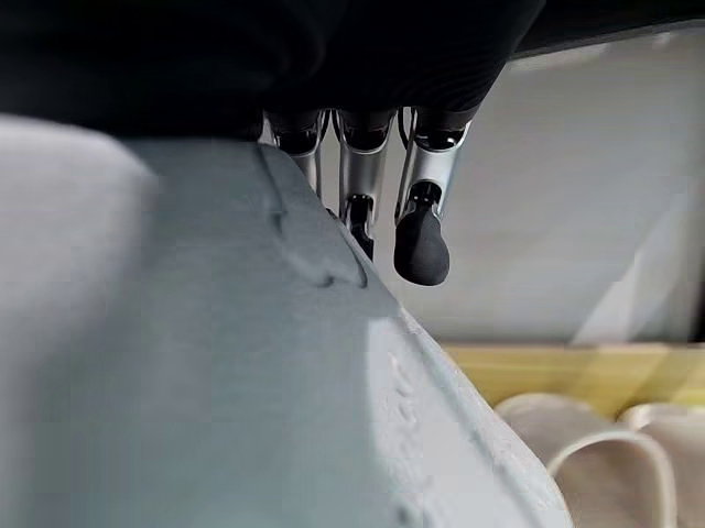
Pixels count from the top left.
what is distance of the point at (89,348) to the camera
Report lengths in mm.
About 49 mm.
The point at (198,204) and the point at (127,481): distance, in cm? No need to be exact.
About 5 cm.
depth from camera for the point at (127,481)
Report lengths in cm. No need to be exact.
About 5 cm.
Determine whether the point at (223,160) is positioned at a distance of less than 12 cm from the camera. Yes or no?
Yes.
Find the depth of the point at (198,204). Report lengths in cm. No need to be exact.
About 7 cm.
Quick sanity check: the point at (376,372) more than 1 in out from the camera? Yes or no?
Yes.
